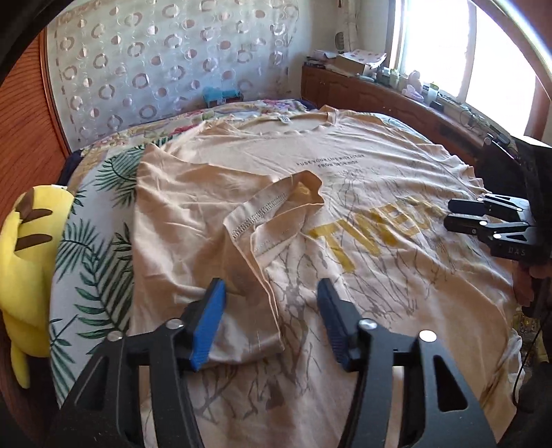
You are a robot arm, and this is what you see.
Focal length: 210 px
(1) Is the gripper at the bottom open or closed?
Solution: The gripper is open.
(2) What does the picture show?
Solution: A gripper is over a bed with a leaf-print sheet, where a partly folded beige garment lies on top of a larger spread of beige fabric, with another gripper visible at the right.
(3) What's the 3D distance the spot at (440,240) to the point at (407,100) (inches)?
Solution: 55.8 inches
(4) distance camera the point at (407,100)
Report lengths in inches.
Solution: 39.1 inches
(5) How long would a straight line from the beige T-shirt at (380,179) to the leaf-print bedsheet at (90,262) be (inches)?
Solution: 12.5 inches
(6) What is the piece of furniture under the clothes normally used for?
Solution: Sleeping or resting
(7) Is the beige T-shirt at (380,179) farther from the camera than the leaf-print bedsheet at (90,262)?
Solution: Yes
